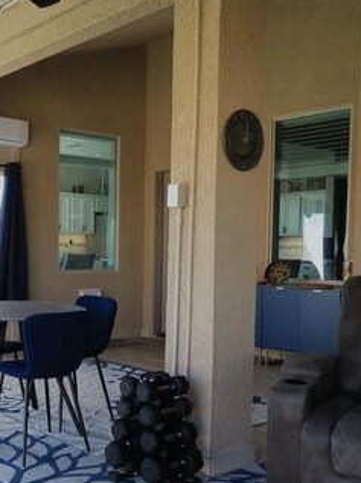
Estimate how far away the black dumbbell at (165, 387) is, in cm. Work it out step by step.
Edge pixels: (136, 390), (189, 382)
Actual size ≈ 27.7 cm
Size in the image = √((189 - 136)² + (390 - 382)²) = 54 px
Focal length ≈ 620 px
Distance from the camera = focal length × actual size / size in the image = 620 × 27.7 / 54 = 318.0 cm
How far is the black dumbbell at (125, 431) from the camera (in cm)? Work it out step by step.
Edge pixels: (110, 430), (140, 430)
Actual size ≈ 15.7 cm
Size in the image = 140 - 110 = 30 px
Distance from the camera = focal length × actual size / size in the image = 620 × 15.7 / 30 = 324.5 cm
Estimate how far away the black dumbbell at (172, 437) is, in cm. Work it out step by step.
Edge pixels: (140, 444), (197, 431)
Actual size ≈ 29.5 cm
Size in the image = √((197 - 140)² + (444 - 431)²) = 58 px
Distance from the camera = focal length × actual size / size in the image = 620 × 29.5 / 58 = 315.3 cm
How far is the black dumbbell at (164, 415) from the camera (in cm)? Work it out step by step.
Edge pixels: (137, 417), (191, 408)
Actual size ≈ 27.6 cm
Size in the image = √((191 - 137)² + (417 - 408)²) = 55 px
Distance from the camera = focal length × actual size / size in the image = 620 × 27.6 / 55 = 311.1 cm
